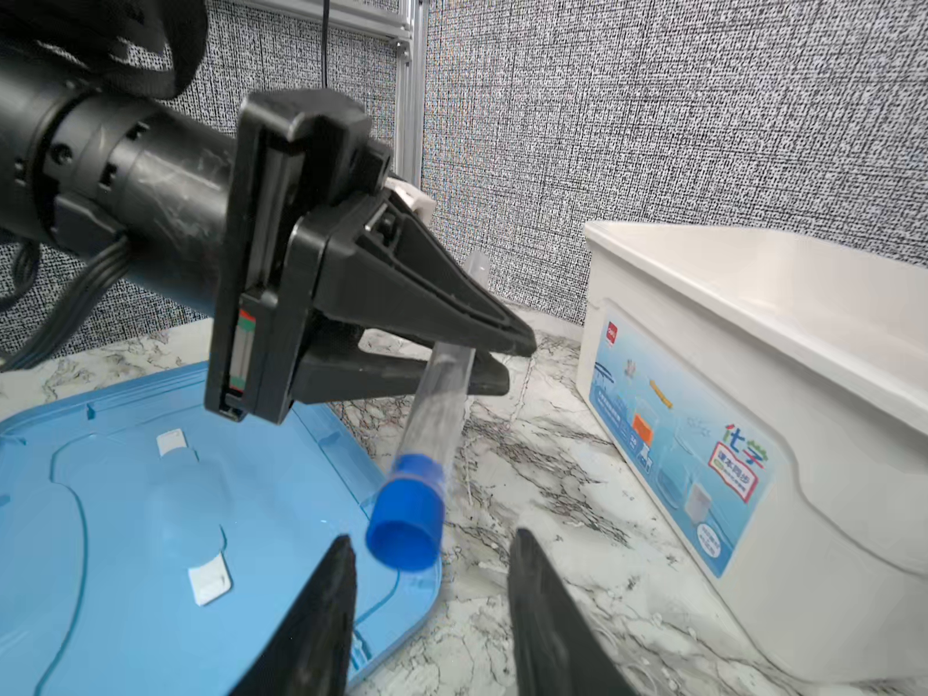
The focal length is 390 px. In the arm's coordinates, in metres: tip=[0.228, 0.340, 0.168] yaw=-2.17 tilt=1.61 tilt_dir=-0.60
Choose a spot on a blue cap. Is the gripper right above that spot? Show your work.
Blue cap: at (408, 513)
Where the gripper would land: (421, 556)
Offset right in the picture ≈ -0.004 m
Offset up in the picture ≈ -0.007 m (measured in the arm's xy plane; from this camera angle, the point appears above the landing spot)
Picture right, in the arm's axes = (cos(yaw), sin(yaw)) = (cos(-2.17), sin(-2.17)) = (-0.564, -0.826)
Picture up, in the arm's axes = (-sin(yaw), cos(yaw)) = (0.826, -0.564)
Move = offset right × picture right + offset up × picture up = -0.004 × (-0.564, -0.826) + (-0.007) × (0.826, -0.564) = (-0.004, 0.007) m
Target = tip + move = (0.228, 0.340) + (-0.004, 0.007) = (0.224, 0.347) m
Length of the move = √((-0.004)² + 0.007²) = 0.008 m
Lined up (within 0.02 m)? 0.008 < 0.02, so yes
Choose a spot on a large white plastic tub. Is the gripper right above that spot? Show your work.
Large white plastic tub: at (787, 373)
Where the gripper would land: (421, 556)
Offset right in the picture ≈ 0.181 m
Offset up in the picture ≈ 0.099 m
Picture right, in the arm's axes = (cos(yaw), sin(yaw)) = (cos(-2.17), sin(-2.17)) = (-0.564, -0.826)
Picture up, in the arm's axes = (-sin(yaw), cos(yaw)) = (0.826, -0.564)
Move = offset right × picture right + offset up × picture up = 0.181 × (-0.564, -0.826) + 0.099 × (0.826, -0.564) = (-0.020, -0.205) m
Target = tip + move = (0.228, 0.340) + (-0.020, -0.205) = (0.208, 0.135) m
Length of the move = √((-0.020)² + (-0.205)²) = 0.206 m
Lined up (within 0.02 m)? 0.206 ≥ 0.02, so no
